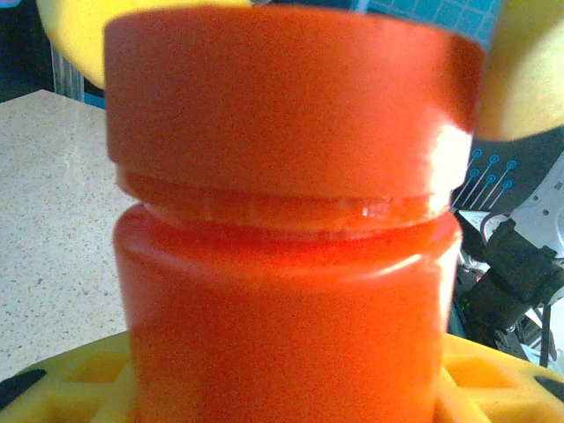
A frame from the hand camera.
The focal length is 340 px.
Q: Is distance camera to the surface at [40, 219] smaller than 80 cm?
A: yes
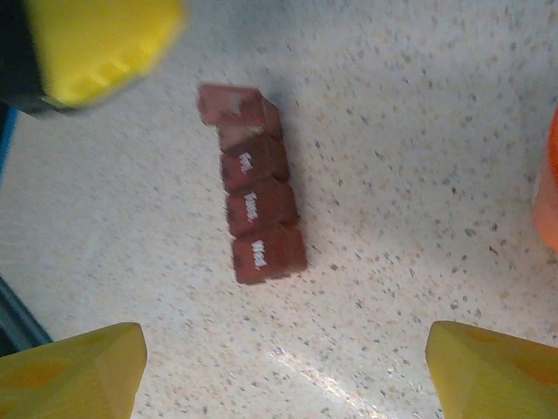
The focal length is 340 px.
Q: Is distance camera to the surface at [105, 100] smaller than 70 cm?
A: yes
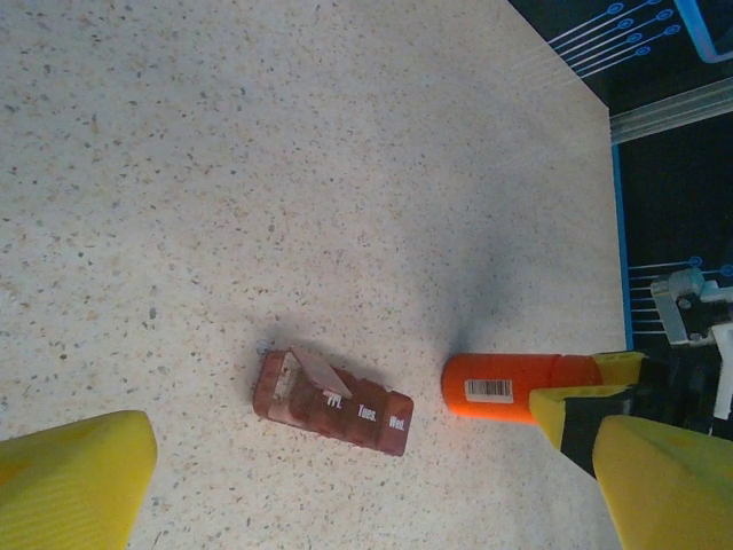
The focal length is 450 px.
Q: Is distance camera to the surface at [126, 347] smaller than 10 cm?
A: no
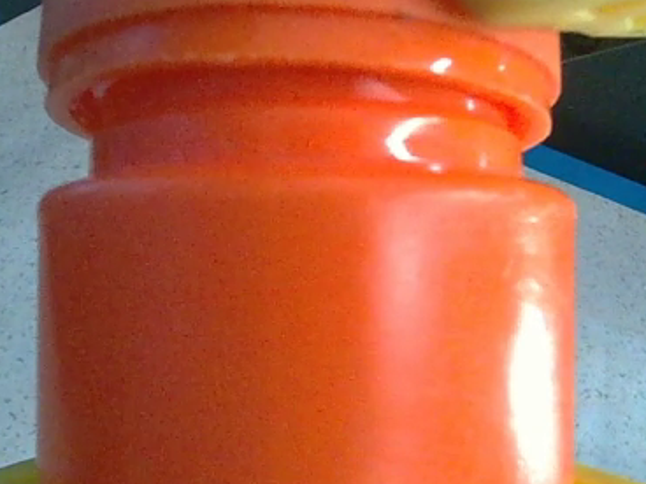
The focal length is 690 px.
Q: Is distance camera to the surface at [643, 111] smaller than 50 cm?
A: no
